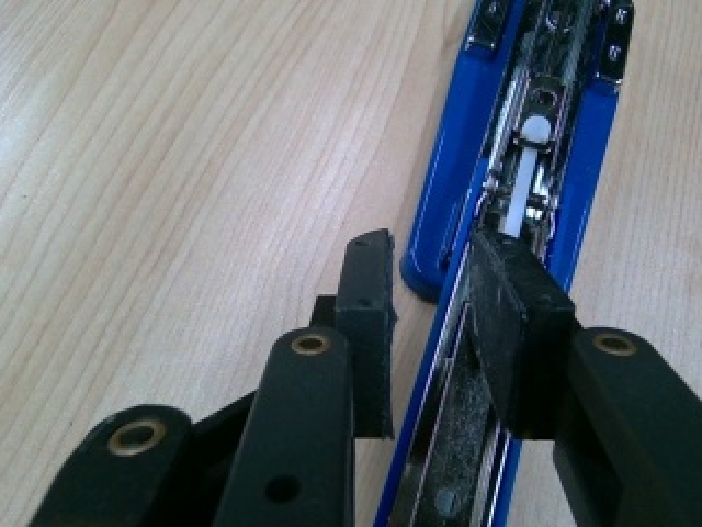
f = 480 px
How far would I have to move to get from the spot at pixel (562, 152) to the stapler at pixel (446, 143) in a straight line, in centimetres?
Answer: around 3.6 centimeters
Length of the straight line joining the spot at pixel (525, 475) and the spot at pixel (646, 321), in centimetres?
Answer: around 5.9 centimeters
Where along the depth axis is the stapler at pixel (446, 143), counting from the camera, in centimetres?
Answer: around 14.9 centimeters
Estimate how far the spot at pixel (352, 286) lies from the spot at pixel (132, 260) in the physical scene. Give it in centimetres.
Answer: around 9.4 centimeters
